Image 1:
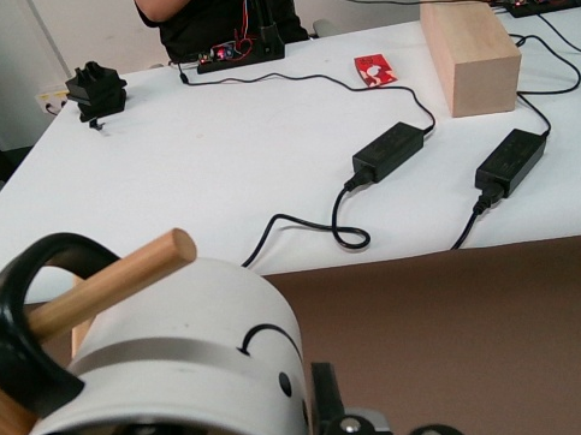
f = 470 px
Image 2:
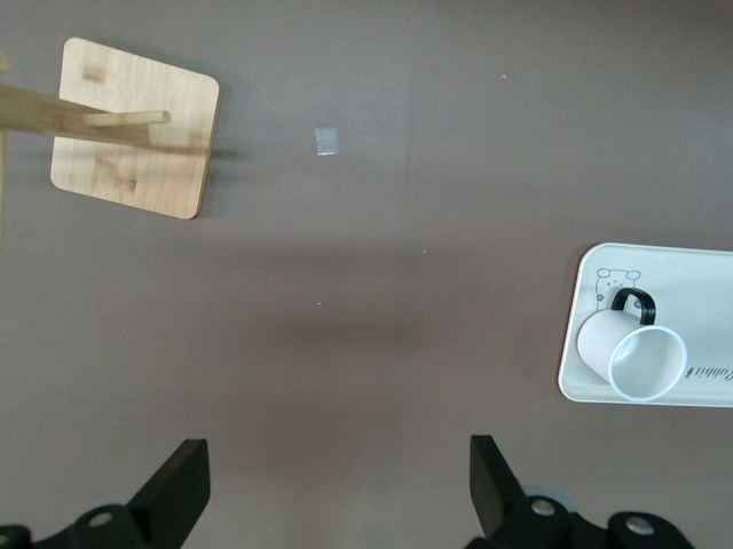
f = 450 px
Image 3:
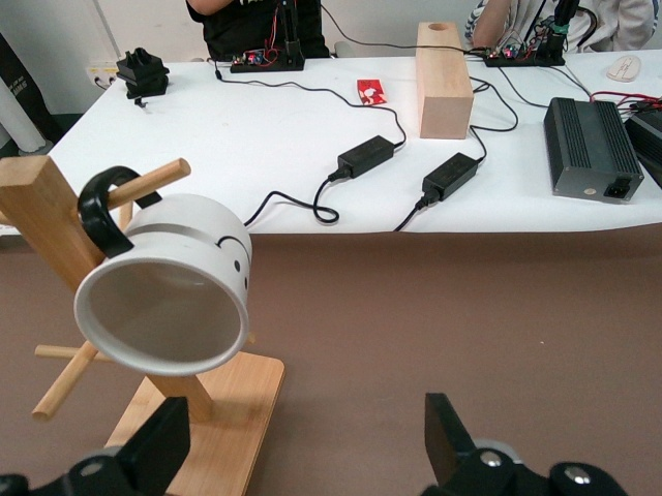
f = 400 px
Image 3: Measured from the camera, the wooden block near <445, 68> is 84 cm away.
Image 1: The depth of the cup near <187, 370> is 12 cm.
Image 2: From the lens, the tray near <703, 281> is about 58 cm away.
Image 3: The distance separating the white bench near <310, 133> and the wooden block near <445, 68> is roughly 31 cm.
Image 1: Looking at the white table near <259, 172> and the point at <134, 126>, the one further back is the point at <134, 126>.
